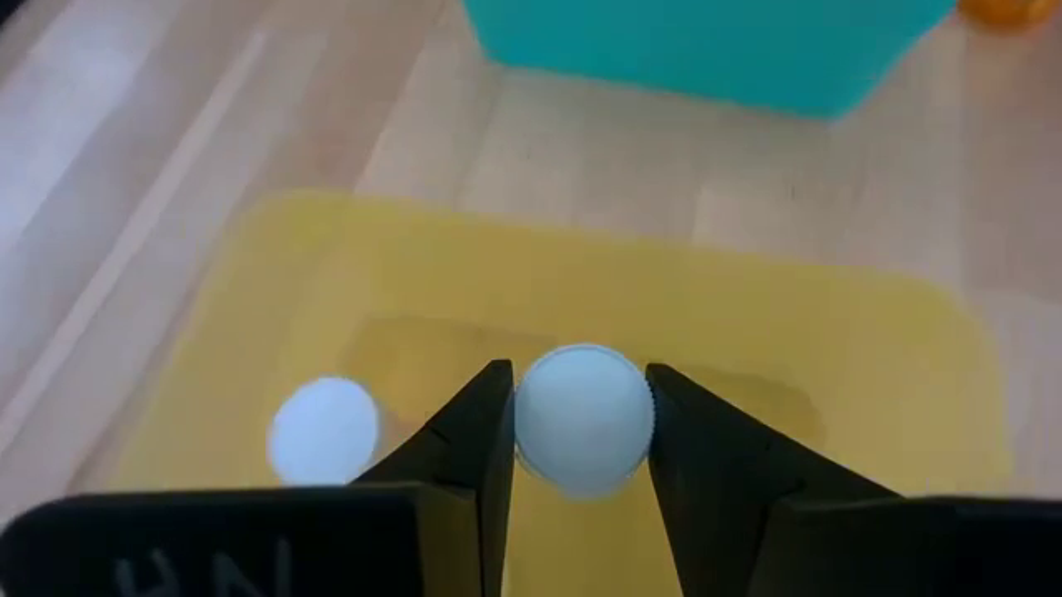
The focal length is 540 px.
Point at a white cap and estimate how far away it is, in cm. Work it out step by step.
Pixel: (584, 413)
Edges: (524, 377), (642, 458)
Size in pixels = √((642 - 524)² + (458 - 377)²) = 143 px
Real size ≈ 2.6 cm
Distance from the camera = focal length · real size / size in pixels = 540 · 2.6 / 143 = 9.8 cm
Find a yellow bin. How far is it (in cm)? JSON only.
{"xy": [385, 292], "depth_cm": 19.3}
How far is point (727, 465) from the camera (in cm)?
7.1
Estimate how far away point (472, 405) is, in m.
0.086
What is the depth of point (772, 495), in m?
0.061
